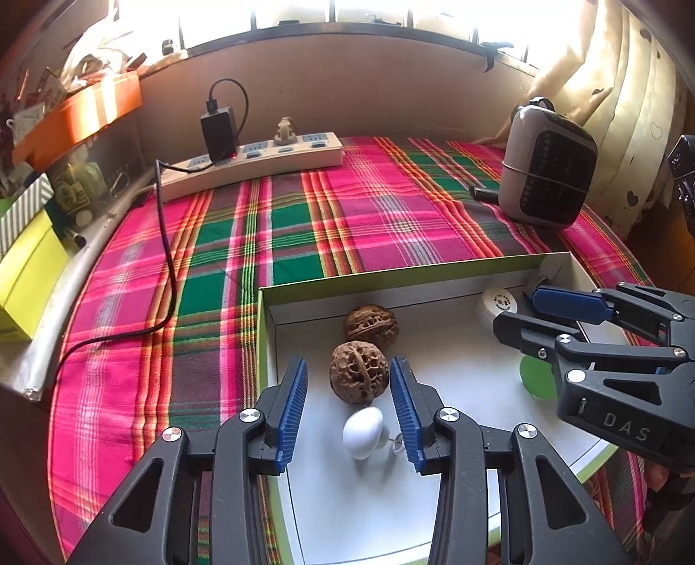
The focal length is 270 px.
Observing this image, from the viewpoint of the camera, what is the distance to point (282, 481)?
99 millimetres

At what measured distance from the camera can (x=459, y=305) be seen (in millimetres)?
171

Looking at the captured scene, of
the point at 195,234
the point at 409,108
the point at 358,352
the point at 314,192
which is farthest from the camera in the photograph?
the point at 409,108

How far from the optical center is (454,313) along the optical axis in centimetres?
16.7

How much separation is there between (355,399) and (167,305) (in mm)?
155

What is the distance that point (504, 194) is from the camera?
0.23 meters

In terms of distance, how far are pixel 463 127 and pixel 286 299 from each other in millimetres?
523

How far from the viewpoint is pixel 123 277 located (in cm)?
19.0

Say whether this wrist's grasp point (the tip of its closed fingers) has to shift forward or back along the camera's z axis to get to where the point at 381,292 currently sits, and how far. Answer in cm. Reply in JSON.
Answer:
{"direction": "forward", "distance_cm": 2.5}

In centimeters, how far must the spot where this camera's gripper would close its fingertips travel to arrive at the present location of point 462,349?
7.3

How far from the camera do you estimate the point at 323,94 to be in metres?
0.37

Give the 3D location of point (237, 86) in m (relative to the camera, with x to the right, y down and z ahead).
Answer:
(-0.192, -0.365, 0.331)

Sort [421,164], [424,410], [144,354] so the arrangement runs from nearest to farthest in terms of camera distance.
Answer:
1. [424,410]
2. [144,354]
3. [421,164]

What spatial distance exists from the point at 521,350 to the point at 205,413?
0.17 metres

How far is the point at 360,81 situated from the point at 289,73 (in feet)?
0.41

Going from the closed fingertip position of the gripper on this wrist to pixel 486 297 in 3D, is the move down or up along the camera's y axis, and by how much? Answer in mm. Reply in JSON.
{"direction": "up", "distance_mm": 34}

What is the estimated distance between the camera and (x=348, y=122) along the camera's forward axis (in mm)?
419

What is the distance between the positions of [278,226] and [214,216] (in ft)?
0.27

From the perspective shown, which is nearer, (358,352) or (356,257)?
(358,352)

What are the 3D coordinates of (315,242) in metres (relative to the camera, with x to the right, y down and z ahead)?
(-0.026, -0.042, 0.212)

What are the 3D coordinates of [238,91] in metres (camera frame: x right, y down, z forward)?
(-0.191, -0.357, 0.340)

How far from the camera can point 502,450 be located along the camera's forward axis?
0.06 meters

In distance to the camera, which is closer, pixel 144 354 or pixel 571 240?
pixel 144 354

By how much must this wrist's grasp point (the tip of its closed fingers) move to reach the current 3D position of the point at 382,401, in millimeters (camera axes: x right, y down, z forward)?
(19, 21, 2)

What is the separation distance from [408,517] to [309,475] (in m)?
0.05

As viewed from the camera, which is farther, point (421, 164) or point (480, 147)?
point (480, 147)

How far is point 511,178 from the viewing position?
0.695 ft
